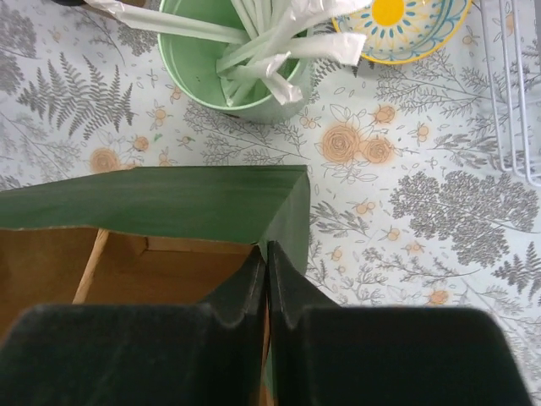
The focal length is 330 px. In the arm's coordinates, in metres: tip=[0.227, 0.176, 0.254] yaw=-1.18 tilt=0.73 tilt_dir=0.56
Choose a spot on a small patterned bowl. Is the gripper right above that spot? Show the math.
Small patterned bowl: at (404, 30)
Where the gripper would land: (302, 190)
Offset right in the image ≈ 0.101 m
Offset up in the image ≈ 0.166 m
Image right, in the arm's axes = (cos(yaw), sin(yaw)) = (cos(-1.18), sin(-1.18)) = (0.381, -0.925)
Image up, in the arm's axes = (-sin(yaw), cos(yaw)) = (0.925, 0.381)
Move = offset right × image right + offset up × image up = 0.101 × (0.381, -0.925) + 0.166 × (0.925, 0.381) = (0.192, -0.030) m
Target = tip + move = (0.227, 0.176) + (0.192, -0.030) = (0.419, 0.146) m
Length of the move = √(0.192² + (-0.030)²) = 0.194 m
Lined up (within 0.02 m)? 0.194 ≥ 0.02, so no
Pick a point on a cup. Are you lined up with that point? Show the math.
Cup: at (190, 58)
Where the gripper would land: (302, 190)
Offset right in the image ≈ -0.083 m
Offset up in the image ≈ 0.118 m
Image right, in the arm's axes = (cos(yaw), sin(yaw)) = (cos(-1.18), sin(-1.18)) = (0.381, -0.925)
Image up, in the arm's axes = (-sin(yaw), cos(yaw)) = (0.925, 0.381)
Move = offset right × image right + offset up × image up = -0.083 × (0.381, -0.925) + 0.118 × (0.925, 0.381) = (0.078, 0.122) m
Target = tip + move = (0.227, 0.176) + (0.078, 0.122) = (0.305, 0.298) m
Length of the move = √(0.078² + 0.122²) = 0.145 m
Lined up (within 0.02 m)? 0.145 ≥ 0.02, so no
